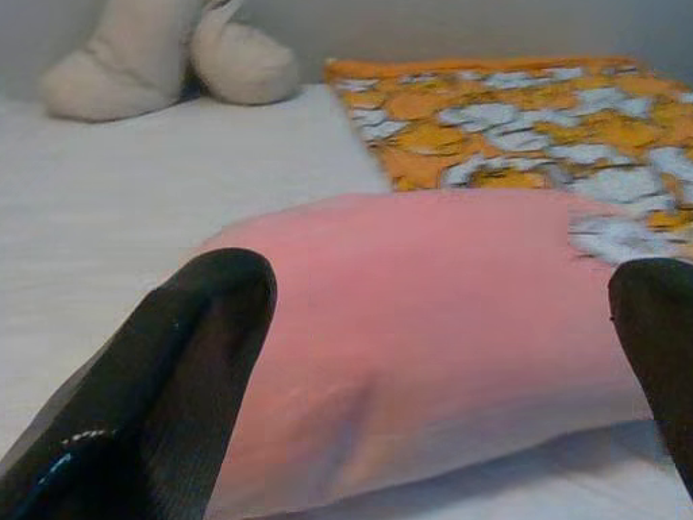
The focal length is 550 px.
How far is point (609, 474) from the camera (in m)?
0.360
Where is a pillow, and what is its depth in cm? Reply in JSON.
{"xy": [443, 339], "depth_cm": 29.9}
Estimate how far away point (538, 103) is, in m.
1.077
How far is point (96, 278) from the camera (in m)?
0.560
